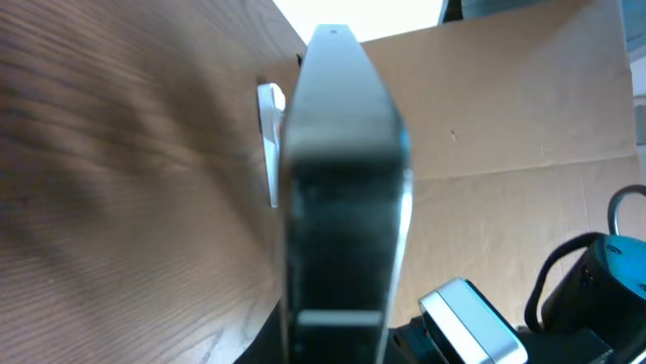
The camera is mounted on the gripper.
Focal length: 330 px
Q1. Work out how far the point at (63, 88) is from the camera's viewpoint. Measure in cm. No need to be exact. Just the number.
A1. 22

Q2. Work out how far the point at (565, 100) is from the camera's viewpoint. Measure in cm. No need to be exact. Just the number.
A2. 81

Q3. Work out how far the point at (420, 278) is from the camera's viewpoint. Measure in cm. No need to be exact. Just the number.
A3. 92

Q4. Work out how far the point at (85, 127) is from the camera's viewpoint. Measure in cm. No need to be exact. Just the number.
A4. 23

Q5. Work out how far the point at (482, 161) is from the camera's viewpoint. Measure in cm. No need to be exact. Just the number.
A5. 86

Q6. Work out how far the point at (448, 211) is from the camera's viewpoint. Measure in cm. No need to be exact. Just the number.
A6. 89

